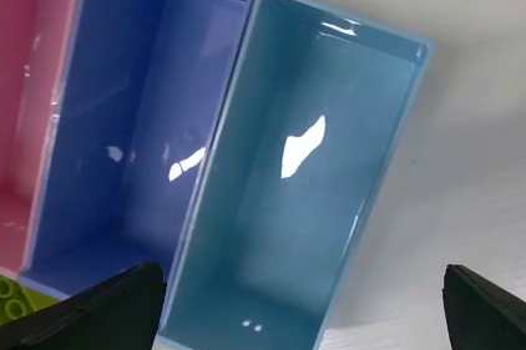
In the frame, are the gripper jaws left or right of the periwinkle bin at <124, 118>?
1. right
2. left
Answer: 1. right
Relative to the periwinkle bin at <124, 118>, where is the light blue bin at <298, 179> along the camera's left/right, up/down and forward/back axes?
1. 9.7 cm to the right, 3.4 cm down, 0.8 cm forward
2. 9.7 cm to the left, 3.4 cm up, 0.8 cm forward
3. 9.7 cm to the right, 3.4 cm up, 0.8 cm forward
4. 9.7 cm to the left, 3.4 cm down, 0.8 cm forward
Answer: 1. 9.7 cm to the right, 3.4 cm down, 0.8 cm forward
